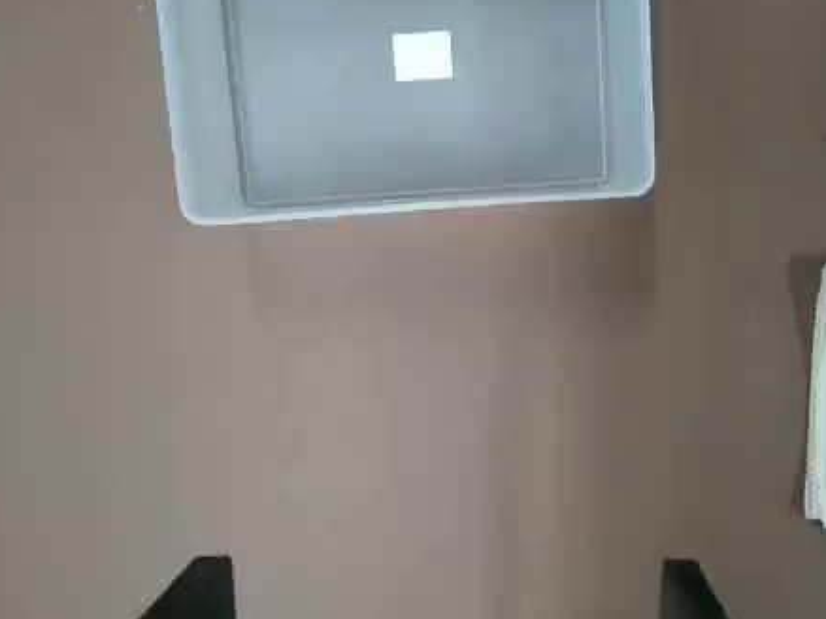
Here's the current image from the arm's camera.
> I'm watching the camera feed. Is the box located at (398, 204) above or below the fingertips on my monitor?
above
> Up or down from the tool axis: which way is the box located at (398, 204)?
up
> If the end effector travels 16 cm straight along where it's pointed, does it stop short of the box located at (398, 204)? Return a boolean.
true
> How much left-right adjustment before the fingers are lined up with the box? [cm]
6.2 left
